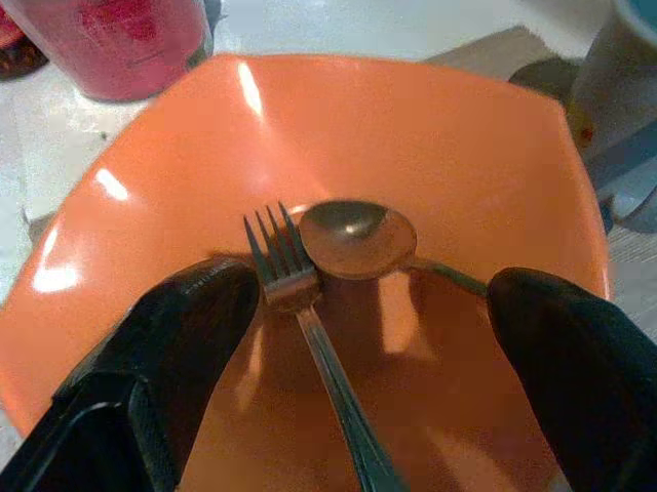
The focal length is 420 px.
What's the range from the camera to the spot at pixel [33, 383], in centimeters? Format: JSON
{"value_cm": 11.3}
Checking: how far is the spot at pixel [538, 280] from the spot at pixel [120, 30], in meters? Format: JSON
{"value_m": 0.254}
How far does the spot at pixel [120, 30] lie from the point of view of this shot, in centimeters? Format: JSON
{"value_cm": 23.4}
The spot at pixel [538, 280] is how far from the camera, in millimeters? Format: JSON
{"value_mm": 88}
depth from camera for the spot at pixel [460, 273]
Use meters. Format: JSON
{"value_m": 0.154}
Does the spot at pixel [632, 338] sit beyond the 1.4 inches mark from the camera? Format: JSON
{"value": true}
